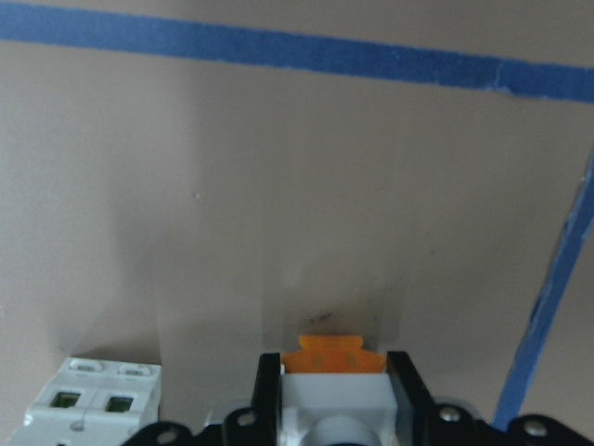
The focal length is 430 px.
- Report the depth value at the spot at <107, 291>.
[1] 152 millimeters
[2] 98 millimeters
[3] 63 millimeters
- [1] 152 millimeters
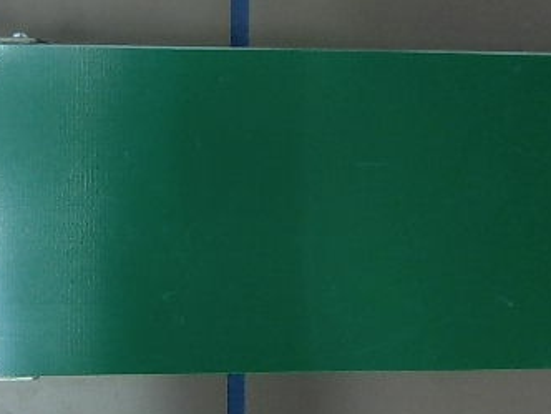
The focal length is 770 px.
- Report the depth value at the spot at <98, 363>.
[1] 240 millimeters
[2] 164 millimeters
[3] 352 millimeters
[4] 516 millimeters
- [3] 352 millimeters
